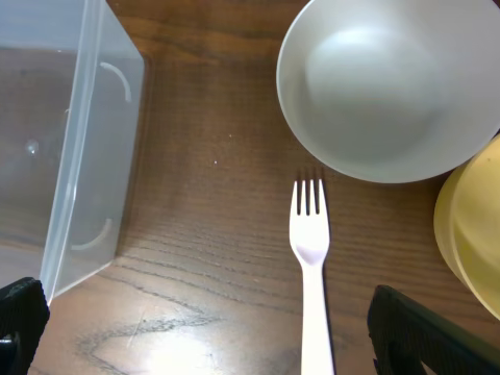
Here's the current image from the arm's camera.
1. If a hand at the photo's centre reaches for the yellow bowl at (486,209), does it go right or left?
right
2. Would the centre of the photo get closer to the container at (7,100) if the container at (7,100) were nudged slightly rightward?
yes
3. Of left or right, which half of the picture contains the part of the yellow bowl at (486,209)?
right
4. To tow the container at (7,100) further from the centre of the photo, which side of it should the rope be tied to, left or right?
left
